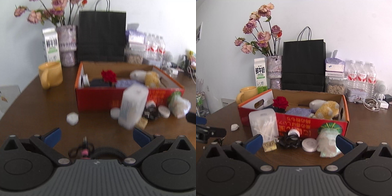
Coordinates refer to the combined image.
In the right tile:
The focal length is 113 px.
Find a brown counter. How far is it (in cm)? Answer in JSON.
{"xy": [374, 136], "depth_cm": 28.2}
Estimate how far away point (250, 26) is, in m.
0.456
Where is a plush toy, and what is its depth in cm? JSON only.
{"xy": [327, 109], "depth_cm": 33.8}
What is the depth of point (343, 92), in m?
0.569
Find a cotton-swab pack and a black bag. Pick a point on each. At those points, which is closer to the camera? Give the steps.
Cotton-swab pack: pixel (264, 125), depth ≈ 24.3 cm
Black bag: pixel (303, 65), depth ≈ 59.7 cm
Compare the depths: 24.3 < 59.7
Answer: cotton-swab pack
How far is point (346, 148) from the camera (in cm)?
10.1
